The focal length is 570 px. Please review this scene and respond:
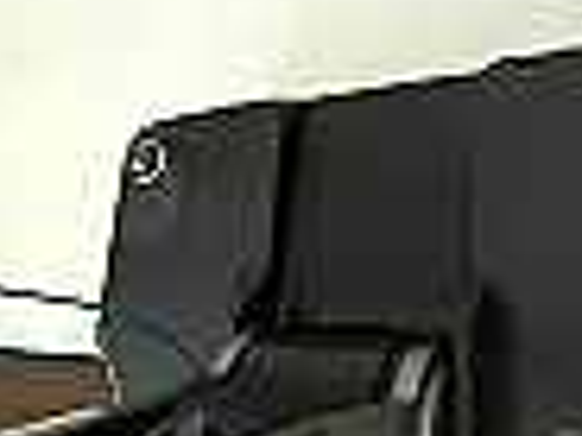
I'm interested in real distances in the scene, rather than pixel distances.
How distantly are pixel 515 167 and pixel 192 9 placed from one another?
0.747 meters

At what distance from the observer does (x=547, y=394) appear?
403 millimetres

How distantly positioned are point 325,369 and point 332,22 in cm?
63.2

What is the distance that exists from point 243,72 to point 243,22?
3.42 inches

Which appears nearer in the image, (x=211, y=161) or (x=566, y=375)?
(x=566, y=375)

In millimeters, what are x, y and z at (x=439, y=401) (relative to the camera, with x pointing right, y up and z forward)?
(98, -120, 379)

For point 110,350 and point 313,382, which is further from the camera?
point 110,350

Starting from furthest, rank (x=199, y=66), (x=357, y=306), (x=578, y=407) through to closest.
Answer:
(x=199, y=66)
(x=357, y=306)
(x=578, y=407)

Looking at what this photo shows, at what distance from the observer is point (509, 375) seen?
413mm

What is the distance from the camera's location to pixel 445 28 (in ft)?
2.589

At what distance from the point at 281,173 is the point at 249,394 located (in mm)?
232

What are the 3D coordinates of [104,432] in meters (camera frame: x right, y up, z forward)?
(-0.089, -0.103, 0.280)

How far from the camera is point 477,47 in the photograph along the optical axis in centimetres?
76.7

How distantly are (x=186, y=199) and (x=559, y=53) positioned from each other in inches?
15.33

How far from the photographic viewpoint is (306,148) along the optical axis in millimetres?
597

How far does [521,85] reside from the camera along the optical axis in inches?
17.73

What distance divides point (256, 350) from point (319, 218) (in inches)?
6.69

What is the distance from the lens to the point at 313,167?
591 millimetres

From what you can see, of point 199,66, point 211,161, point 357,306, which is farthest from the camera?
point 199,66

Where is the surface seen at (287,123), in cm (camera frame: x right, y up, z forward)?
(-0.3, 9.8, 58.7)

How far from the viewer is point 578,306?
1.329 ft

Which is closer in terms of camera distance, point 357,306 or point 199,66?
point 357,306

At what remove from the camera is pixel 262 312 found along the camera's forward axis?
544 millimetres
